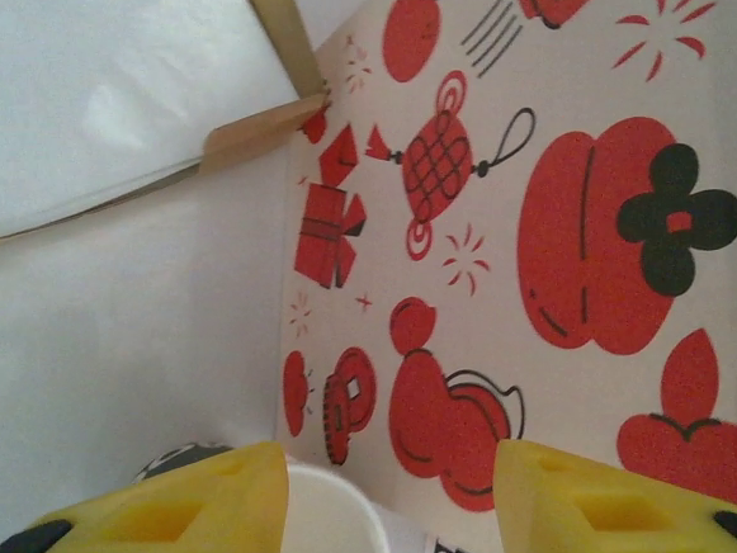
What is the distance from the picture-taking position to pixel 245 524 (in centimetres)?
6.9

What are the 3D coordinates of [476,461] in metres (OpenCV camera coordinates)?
(0.032, 0.054, 0.145)

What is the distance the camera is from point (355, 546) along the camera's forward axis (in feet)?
0.582

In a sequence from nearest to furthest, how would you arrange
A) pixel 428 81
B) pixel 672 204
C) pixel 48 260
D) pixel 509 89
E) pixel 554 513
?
pixel 554 513 → pixel 672 204 → pixel 509 89 → pixel 428 81 → pixel 48 260

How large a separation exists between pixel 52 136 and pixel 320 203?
0.115 m

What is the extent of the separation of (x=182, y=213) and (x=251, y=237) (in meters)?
0.037

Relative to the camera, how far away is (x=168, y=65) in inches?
9.12

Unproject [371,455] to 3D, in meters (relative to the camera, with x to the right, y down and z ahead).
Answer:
(0.001, 0.068, 0.189)

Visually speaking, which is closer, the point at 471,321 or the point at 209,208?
the point at 471,321

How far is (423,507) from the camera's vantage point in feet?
0.531

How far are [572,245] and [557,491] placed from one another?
72 mm

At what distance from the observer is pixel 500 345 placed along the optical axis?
0.142 m

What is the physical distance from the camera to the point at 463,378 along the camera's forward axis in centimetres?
15.3

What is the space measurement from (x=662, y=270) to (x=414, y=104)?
0.370 feet

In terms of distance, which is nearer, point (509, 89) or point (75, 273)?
point (509, 89)

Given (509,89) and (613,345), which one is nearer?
(613,345)

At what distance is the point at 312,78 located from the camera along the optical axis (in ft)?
0.768

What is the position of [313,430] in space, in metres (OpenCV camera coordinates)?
(-0.025, 0.071, 0.229)

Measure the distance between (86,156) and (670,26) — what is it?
21.2 centimetres

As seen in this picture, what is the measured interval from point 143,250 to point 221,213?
0.042 meters

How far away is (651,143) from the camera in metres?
0.108

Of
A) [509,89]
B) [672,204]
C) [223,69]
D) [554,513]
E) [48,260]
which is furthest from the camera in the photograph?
[223,69]

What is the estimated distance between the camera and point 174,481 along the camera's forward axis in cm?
7.5
